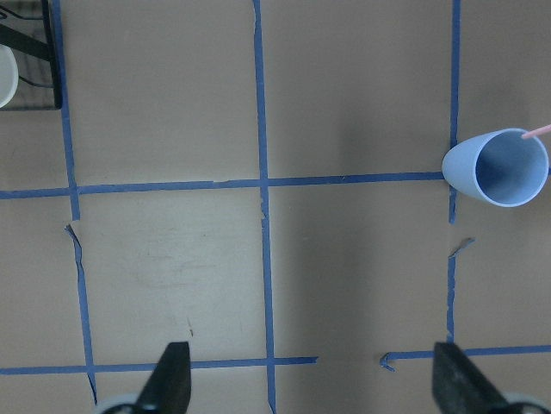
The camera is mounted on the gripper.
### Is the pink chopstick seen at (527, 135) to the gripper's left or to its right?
Right

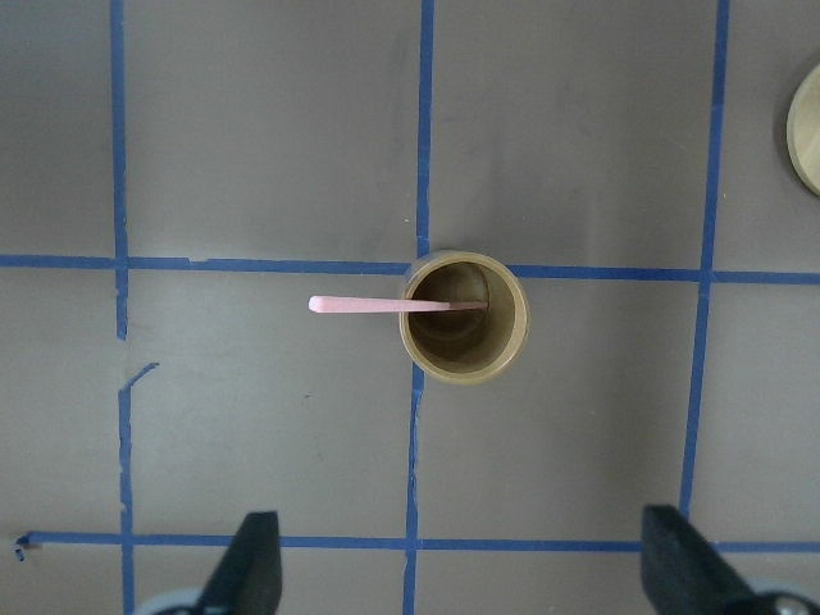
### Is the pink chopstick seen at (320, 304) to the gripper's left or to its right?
Left

